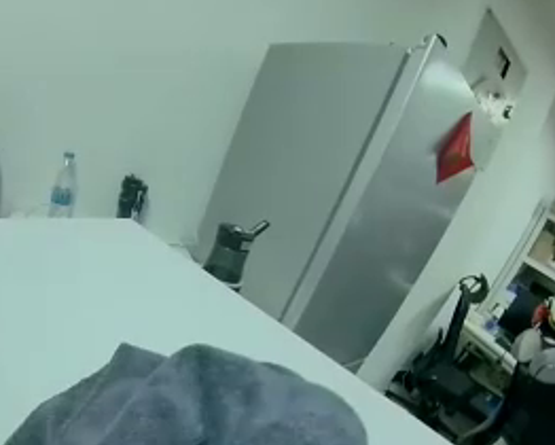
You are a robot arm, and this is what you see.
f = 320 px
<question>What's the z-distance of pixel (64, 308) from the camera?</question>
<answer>18.3 cm</answer>
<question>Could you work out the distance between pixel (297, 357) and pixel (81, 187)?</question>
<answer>100.1 cm</answer>
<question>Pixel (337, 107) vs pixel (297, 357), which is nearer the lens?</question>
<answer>pixel (297, 357)</answer>
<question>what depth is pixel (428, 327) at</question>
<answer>189.8 cm</answer>
